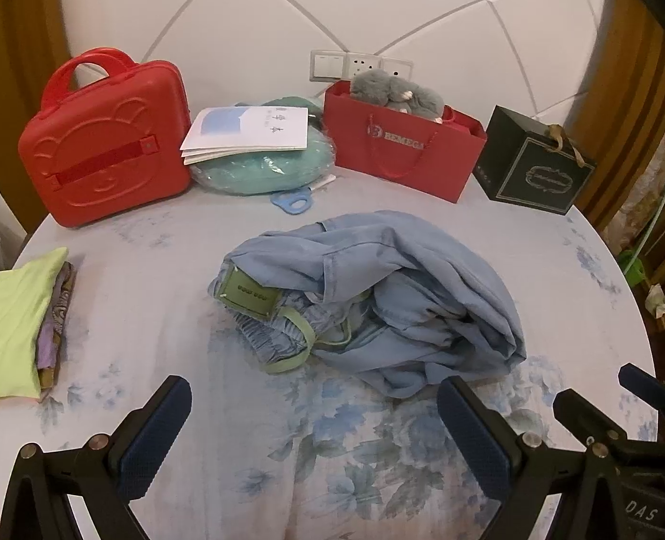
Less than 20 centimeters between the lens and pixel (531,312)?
no
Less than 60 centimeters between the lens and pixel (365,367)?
yes
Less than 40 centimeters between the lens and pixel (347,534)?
yes
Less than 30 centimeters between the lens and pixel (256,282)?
yes
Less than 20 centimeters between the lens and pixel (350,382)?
no
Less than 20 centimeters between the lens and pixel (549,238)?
no
